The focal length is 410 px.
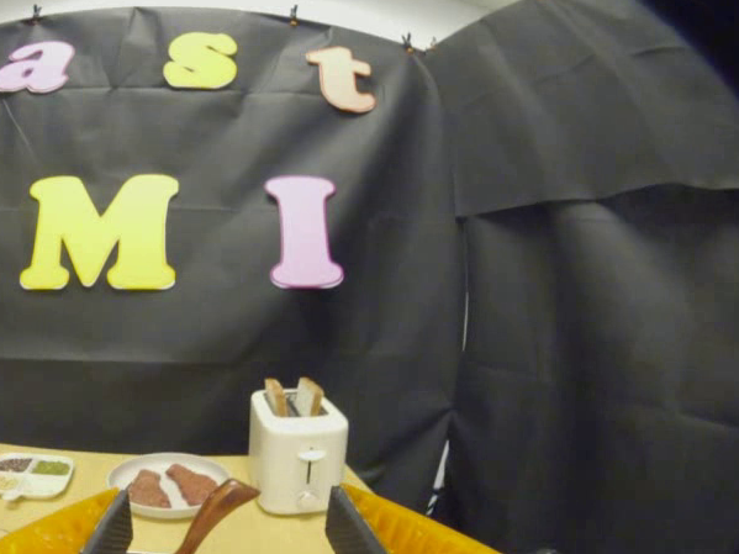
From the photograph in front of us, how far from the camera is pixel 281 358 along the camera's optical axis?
2.742ft

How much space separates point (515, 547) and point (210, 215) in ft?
3.680

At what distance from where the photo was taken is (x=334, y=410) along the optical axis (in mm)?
554

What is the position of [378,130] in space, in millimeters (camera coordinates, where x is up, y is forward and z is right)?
(444, 1007, 54)

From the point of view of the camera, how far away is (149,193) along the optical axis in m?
0.754

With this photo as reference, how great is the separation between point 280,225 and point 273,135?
270 millimetres

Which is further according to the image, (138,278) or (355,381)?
(355,381)

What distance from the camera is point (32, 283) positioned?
594mm

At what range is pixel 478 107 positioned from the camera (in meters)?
1.015

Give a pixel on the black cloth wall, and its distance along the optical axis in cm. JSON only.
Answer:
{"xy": [172, 357], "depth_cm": 71.4}

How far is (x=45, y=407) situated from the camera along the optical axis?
1.837 ft

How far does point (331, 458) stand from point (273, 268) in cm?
49.5

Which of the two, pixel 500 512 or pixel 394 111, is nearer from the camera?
pixel 500 512

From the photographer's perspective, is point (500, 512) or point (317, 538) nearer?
point (317, 538)

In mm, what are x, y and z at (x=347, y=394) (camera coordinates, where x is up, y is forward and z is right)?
(-313, 909, -44)

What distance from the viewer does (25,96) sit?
24.00 inches

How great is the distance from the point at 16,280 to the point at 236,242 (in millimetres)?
497

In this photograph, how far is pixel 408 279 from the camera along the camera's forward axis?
0.999m
